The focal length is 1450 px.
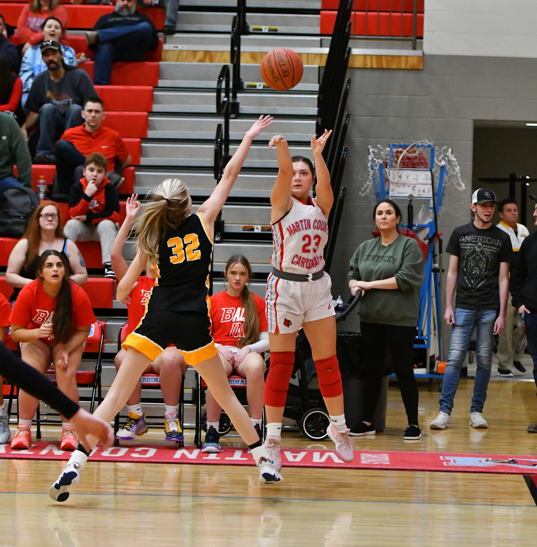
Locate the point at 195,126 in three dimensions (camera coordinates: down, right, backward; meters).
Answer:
(-1.56, -0.78, -15.42)

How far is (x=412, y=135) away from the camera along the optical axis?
15.7m

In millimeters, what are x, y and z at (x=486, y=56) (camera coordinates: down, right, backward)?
(-2362, 2369, -15828)

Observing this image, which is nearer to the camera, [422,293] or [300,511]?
[300,511]

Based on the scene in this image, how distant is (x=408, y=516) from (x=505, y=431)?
13.4 ft

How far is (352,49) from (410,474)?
8.40 metres

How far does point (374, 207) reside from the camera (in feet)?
50.0

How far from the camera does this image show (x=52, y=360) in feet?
32.1

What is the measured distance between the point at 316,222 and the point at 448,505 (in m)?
1.68

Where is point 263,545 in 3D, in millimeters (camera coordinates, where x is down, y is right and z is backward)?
(1131, -23, -6047)

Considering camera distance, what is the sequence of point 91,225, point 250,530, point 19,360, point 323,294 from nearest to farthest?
point 19,360 → point 250,530 → point 323,294 → point 91,225

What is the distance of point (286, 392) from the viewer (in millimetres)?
8055

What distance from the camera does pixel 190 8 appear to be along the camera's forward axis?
57.6ft

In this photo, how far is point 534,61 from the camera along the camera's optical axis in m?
15.9

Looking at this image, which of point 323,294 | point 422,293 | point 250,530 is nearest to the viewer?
point 250,530

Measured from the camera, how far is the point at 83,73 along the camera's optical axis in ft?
47.4

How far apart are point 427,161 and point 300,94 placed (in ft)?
5.07

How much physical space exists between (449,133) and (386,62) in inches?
40.6

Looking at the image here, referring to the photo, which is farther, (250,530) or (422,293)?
(422,293)

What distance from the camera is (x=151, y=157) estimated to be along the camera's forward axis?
15.0 meters

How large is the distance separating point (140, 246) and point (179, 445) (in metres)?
2.64

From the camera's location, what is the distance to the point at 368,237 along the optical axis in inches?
613

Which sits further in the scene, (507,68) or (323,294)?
(507,68)
